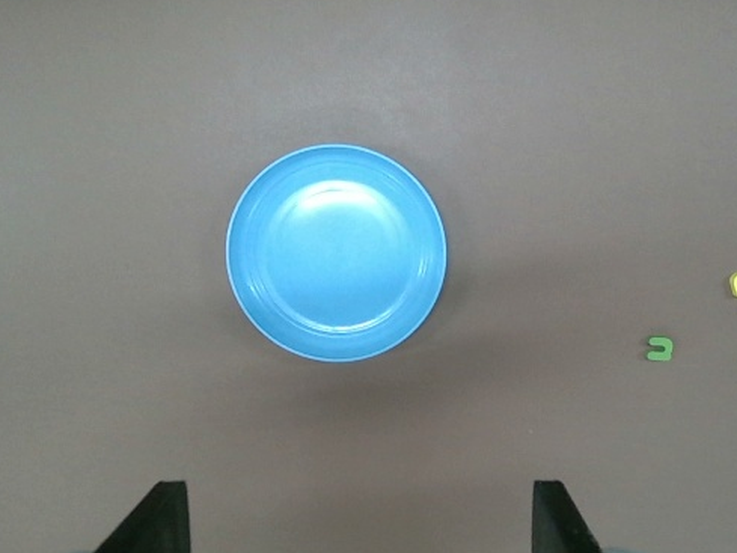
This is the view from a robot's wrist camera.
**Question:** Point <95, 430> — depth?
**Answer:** ~23.1 inches

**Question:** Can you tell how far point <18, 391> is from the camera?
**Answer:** ~22.9 inches

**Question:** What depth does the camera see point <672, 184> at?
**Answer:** ~20.9 inches

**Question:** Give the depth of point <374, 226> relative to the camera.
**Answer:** ~21.4 inches

